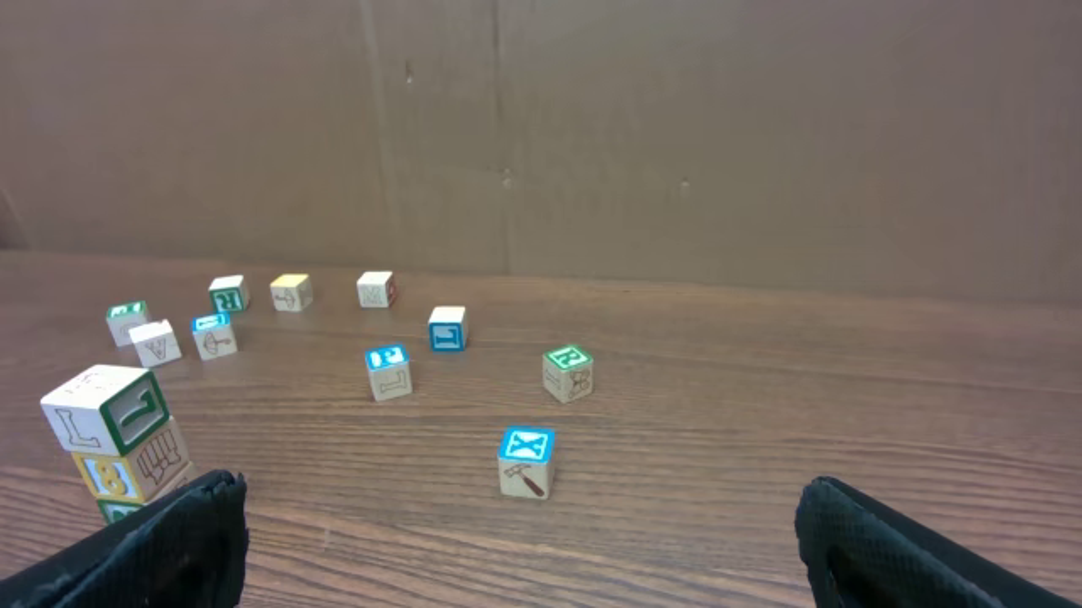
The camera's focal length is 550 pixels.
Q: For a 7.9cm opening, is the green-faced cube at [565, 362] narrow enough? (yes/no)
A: Yes.
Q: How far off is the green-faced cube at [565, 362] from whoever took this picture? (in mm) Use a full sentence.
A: The green-faced cube at [565, 362] is at a depth of 418mm.
